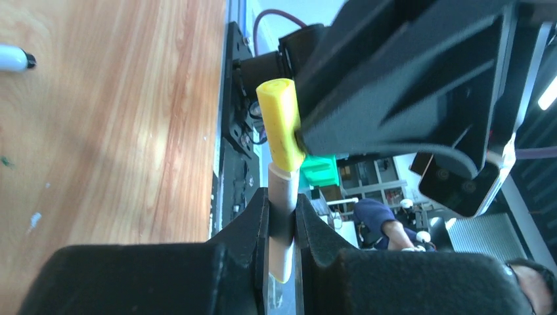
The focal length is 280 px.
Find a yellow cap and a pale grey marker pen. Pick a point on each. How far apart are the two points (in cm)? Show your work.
Yellow cap: at (275, 91), depth ~ 8.5 cm
Pale grey marker pen: at (18, 62), depth ~ 11.4 cm
Difference in the image plane ~ 10.7 cm
Depth difference = 11.4 - 8.5 = 2.9 cm
Straight-line distance = sqrt(difference in the image plane**2 + depth difference**2) = sqrt(10.7**2 + 2.9**2) = 11.1 cm
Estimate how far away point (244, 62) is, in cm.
36.2
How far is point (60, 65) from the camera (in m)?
0.141
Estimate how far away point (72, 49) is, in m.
0.150
